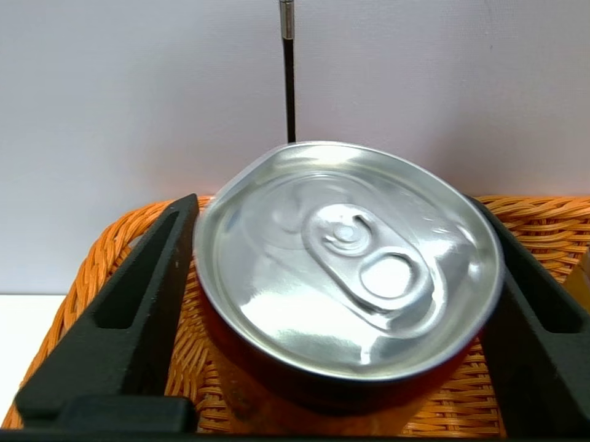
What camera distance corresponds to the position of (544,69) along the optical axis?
15.9cm

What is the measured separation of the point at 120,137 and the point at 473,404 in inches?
8.38

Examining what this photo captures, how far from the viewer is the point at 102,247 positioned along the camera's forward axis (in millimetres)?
172

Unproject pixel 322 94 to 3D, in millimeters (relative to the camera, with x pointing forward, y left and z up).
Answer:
(160, -11, 50)

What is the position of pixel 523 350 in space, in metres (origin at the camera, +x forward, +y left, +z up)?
(0.081, -0.046, -0.026)

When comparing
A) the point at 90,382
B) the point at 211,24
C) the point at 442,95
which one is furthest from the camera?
the point at 442,95

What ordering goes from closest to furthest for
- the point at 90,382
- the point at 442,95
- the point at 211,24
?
the point at 90,382 < the point at 211,24 < the point at 442,95

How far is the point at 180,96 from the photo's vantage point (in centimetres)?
16.3

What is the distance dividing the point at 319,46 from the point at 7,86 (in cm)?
13.3

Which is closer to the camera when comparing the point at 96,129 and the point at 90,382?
the point at 90,382

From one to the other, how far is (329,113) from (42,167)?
0.144 metres

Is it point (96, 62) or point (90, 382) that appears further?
point (96, 62)

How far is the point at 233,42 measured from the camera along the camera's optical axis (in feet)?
0.481

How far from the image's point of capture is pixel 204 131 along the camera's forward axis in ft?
0.572

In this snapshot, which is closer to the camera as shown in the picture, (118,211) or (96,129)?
(96,129)

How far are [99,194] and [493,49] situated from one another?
0.629ft

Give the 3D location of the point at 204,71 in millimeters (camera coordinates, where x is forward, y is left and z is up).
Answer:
(155, 35, 58)

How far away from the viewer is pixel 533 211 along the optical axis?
7.65 inches

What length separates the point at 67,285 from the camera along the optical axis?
265mm

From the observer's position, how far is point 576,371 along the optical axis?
0.071m

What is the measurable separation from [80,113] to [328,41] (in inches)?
4.36

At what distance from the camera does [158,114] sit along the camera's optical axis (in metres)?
0.170

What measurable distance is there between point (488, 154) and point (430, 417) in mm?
130
